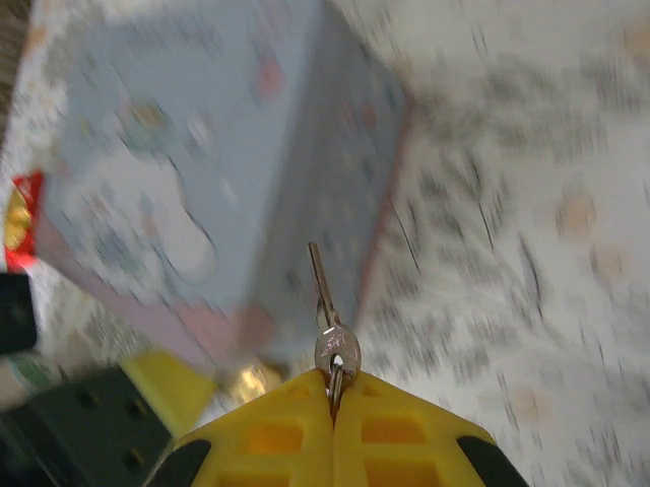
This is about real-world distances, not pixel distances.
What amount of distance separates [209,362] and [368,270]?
0.080m

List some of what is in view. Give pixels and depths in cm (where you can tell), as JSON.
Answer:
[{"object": "silver key", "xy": [325, 295]}, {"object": "tin", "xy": [203, 152], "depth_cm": 13.7}]

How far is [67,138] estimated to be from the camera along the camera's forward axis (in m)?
0.203

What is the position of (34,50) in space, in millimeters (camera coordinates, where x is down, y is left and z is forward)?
(-248, 377, 503)

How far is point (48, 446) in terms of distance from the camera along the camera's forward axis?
0.444 feet

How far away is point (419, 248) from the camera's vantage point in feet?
0.545

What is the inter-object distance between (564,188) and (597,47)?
0.166 ft

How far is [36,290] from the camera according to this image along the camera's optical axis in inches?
15.83

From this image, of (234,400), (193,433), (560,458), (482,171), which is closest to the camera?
(193,433)

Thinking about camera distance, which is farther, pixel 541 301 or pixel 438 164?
pixel 438 164

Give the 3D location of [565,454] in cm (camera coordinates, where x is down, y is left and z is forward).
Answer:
(6.9, -7.7, 12.8)

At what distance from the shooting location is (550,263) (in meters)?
0.137

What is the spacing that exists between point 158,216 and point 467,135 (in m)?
0.125

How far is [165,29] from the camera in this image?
16.0 cm

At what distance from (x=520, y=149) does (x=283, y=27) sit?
95 mm

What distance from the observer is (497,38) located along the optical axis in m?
0.158

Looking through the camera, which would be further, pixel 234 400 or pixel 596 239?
pixel 234 400

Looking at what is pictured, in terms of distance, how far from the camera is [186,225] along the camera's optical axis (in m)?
0.137
